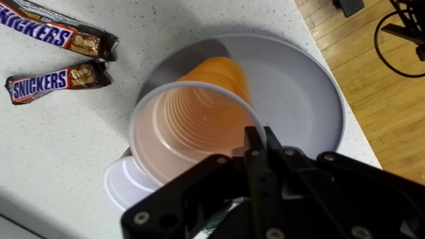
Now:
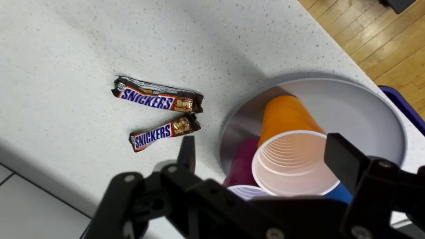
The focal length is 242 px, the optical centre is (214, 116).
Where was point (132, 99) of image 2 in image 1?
[4, 21]
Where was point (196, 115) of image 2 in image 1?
[107, 64]
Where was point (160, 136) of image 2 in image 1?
[50, 86]
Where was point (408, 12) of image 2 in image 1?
[355, 18]
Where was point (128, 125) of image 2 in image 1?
[8, 66]
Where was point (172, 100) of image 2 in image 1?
[68, 34]
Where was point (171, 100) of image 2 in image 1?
[68, 34]
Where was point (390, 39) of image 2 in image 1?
[335, 42]
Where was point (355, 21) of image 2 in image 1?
[308, 17]
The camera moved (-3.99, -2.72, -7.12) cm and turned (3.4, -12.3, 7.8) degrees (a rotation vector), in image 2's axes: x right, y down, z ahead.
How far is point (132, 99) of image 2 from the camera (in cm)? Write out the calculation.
In image 1: (4, 21)
Lens distortion: small
Corrected for the turn = (4, 21) rotated by (-3.4, 12.3, -7.8) degrees = (76, 71)
Disparity in x = 76 - 132 = -56 px
Pixels from centre = 76 - 214 = -138 px
Depth = (focal length × move right - pixels from centre × move ahead) / disparity = (242 × (-3.99) - (-138) × (-7.12)) / (-56) = (-965.58 - 982.56) / (-56) = -1948.14 / (-56) = 34.8 cm
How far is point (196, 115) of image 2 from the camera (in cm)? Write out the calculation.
In image 1: (107, 64)
Lens distortion: small
Corrected for the turn = (107, 64) rotated by (-3.4, 12.3, -7.8) degrees = (161, 92)
Disparity in x = 161 - 196 = -35 px
Pixels from centre = 161 - 214 = -53 px
Depth = (focal length × move right - pixels from centre × move ahead) / disparity = (242 × (-3.99) - (-53) × (-7.12)) / (-35) = (-965.58 - 377.36) / (-35) = -1342.94 / (-35) = 38.4 cm
